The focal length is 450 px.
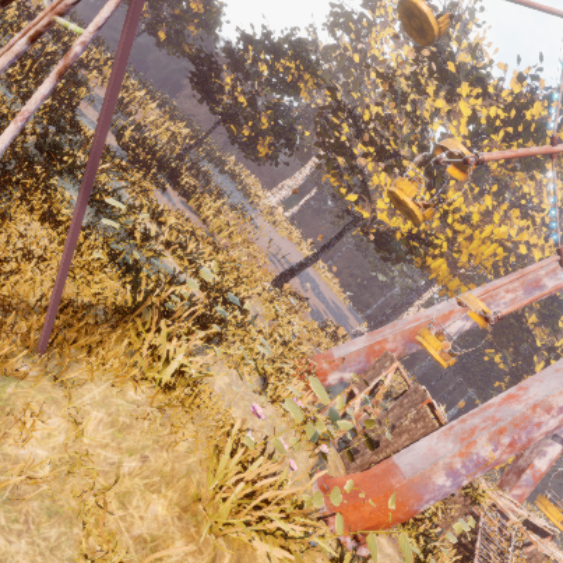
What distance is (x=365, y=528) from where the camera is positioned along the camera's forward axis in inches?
451

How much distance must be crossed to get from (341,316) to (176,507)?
40510 mm

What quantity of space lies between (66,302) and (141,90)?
108 feet

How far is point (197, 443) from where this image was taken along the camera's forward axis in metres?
7.28

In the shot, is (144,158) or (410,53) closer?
(410,53)

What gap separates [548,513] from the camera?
18.4m

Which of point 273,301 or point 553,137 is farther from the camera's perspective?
point 273,301

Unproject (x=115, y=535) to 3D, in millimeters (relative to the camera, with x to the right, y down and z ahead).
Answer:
(-2130, 3345, 6140)

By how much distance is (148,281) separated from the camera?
44.7 ft

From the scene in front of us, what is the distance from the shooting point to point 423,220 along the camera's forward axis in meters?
14.3

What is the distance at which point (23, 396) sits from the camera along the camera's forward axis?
253 inches

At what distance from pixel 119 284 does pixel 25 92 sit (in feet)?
34.4

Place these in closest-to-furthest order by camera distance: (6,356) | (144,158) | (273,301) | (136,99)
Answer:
(6,356), (273,301), (144,158), (136,99)

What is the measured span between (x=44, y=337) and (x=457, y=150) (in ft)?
40.1

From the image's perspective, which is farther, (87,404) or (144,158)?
(144,158)

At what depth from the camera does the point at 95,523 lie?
6.08 meters

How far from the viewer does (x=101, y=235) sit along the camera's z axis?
13.7m

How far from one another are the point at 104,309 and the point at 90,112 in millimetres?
19355

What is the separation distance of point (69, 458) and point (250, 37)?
2883cm

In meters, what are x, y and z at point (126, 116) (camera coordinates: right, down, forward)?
(-9.89, -10.78, 31.30)

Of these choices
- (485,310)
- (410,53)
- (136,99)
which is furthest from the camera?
(136,99)

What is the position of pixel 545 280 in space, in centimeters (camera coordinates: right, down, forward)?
(1202, -6, 1886)

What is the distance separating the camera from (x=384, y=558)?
12.5 metres
